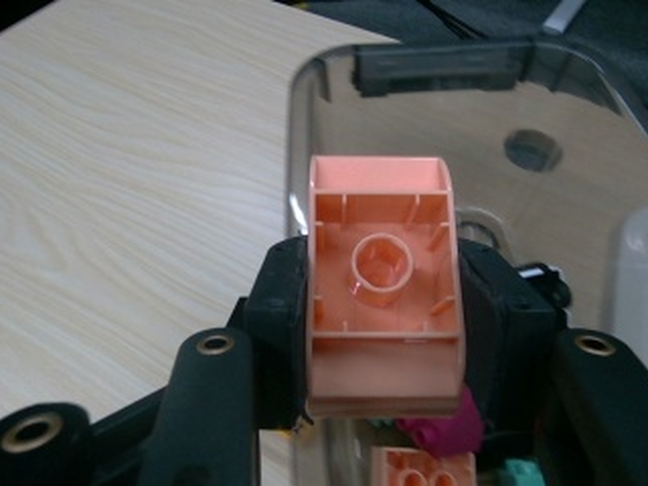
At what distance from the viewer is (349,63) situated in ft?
0.760

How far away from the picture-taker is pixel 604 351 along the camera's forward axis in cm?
6.5

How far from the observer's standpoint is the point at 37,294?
309mm

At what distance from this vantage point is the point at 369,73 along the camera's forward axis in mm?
237

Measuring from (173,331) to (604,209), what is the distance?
32.0cm

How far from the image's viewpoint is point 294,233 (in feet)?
0.549

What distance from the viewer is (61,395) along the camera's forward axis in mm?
270

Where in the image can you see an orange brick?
(418, 468)

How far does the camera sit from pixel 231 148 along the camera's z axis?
14.74 inches

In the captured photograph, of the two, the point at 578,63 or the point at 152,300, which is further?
the point at 152,300

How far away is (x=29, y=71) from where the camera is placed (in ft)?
1.471

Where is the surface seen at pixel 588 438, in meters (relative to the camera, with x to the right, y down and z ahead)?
(0.033, 0.024, 0.053)

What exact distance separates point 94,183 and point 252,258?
155 mm

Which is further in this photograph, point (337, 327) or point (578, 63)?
point (578, 63)

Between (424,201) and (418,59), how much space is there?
16.6 centimetres

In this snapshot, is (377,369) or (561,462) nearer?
(561,462)

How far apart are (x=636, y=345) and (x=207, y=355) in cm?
28.8

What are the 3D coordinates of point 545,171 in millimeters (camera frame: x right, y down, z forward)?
(177, -57, 343)
